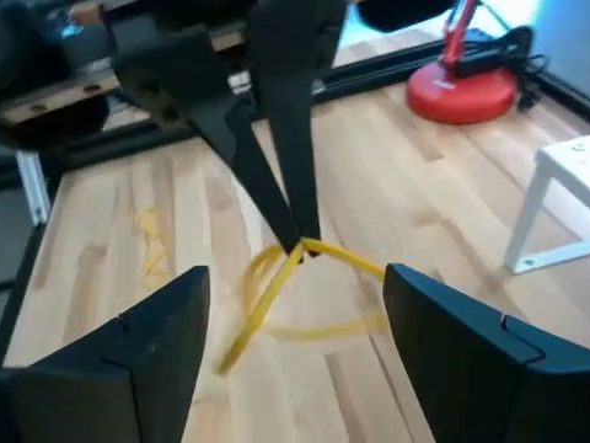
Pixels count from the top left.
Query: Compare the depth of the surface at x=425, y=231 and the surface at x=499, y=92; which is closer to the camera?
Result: surface at x=425, y=231
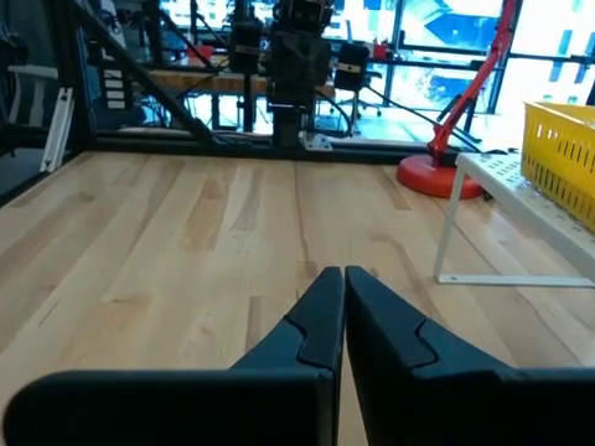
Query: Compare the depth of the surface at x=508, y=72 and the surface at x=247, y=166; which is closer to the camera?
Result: surface at x=247, y=166
